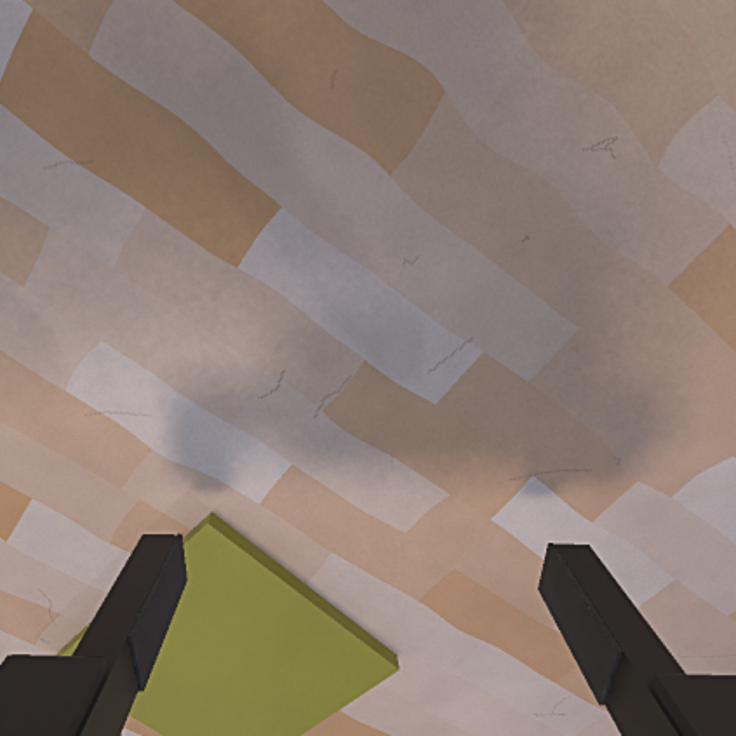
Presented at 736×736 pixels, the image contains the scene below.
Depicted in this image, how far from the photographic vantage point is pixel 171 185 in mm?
132

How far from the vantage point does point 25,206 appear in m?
0.130

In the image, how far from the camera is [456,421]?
0.165 m

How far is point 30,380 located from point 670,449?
0.730 feet

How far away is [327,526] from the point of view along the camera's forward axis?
17.5cm

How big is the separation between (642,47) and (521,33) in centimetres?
3.2

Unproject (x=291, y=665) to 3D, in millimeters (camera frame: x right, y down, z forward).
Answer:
(-32, 124, 188)

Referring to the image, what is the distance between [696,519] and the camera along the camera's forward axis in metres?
0.186

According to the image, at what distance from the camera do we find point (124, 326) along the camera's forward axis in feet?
0.472

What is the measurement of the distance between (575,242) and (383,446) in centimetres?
8.8

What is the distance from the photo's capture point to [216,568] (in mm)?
169

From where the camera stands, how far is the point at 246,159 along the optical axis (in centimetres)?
13.2

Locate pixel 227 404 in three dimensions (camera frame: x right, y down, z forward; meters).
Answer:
(-0.049, 0.013, 0.155)

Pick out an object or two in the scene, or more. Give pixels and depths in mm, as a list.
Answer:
- tile (251, 656): 185 mm

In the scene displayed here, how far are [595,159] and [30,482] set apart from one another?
0.701 feet
